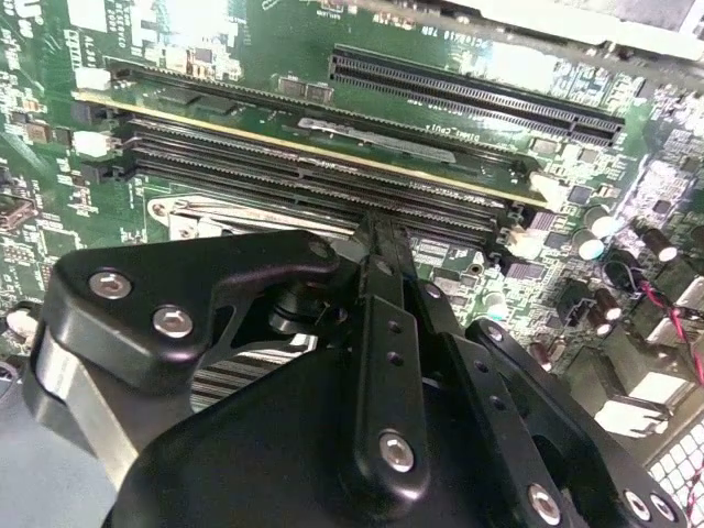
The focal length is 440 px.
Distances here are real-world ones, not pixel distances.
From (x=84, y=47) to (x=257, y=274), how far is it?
0.112 metres

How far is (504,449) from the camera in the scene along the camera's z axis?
0.072 m

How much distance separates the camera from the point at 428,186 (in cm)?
15.4

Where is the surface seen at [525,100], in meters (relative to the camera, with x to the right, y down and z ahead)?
(0.052, -0.048, 0.129)

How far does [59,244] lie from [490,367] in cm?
18.5

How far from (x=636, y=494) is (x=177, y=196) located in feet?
0.538

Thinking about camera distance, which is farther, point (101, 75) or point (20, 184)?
point (20, 184)

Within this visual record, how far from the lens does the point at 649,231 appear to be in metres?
0.156

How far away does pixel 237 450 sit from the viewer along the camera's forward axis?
0.060 metres

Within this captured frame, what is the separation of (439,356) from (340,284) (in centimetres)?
3.1

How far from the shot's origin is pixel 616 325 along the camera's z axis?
180 mm

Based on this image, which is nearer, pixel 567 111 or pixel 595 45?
pixel 595 45

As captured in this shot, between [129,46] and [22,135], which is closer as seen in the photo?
[129,46]

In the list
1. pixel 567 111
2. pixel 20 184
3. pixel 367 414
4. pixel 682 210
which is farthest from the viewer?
pixel 20 184

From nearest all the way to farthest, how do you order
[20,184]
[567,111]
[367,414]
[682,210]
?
[367,414], [567,111], [682,210], [20,184]

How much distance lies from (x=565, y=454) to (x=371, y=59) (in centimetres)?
11.5

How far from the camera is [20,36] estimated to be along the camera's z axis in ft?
0.466

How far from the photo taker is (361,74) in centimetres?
13.0

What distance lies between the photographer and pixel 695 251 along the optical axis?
15.7 centimetres

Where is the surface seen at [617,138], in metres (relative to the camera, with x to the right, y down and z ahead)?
(0.081, -0.038, 0.131)

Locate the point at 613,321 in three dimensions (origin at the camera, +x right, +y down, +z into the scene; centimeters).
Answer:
(10.9, 2.5, 17.9)

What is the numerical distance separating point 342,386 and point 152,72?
12.3 cm

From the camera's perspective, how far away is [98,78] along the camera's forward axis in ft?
0.424
